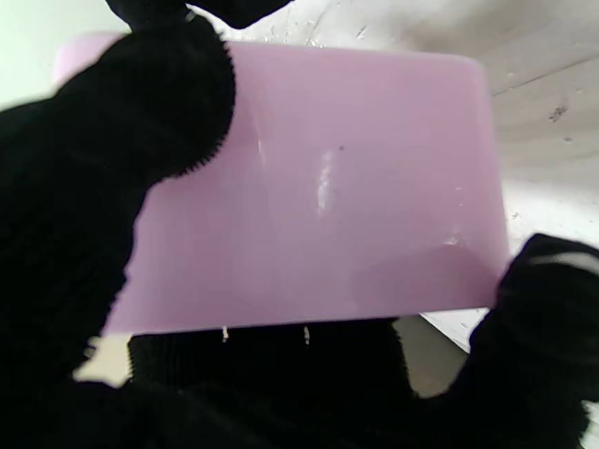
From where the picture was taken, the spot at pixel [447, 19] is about 0.199 m away.
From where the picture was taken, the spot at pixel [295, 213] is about 0.103 m away.
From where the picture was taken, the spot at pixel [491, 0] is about 0.175 m away.
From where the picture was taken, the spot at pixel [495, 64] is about 0.193 m away.
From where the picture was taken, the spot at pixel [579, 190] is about 0.197 m away.
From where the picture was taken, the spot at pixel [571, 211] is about 0.208 m away.
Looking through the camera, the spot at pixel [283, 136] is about 0.102 m away.
